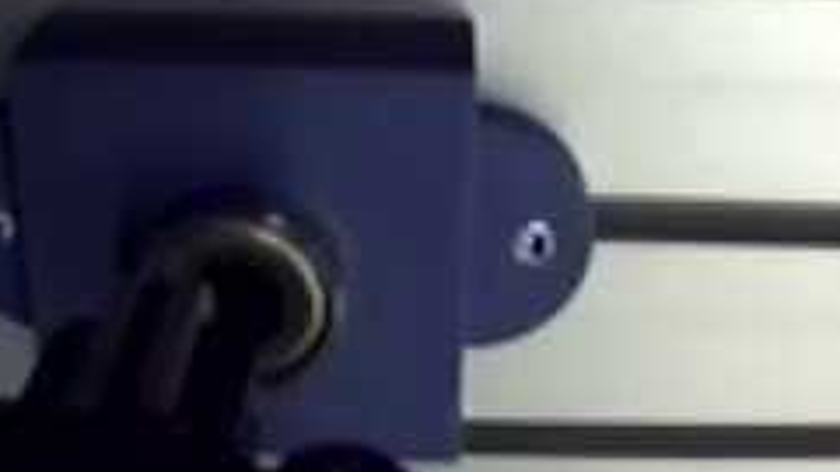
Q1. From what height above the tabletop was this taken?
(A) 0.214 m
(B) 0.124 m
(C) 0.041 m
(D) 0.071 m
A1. (A) 0.214 m

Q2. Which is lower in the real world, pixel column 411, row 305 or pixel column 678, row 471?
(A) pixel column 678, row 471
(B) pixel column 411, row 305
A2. (A) pixel column 678, row 471

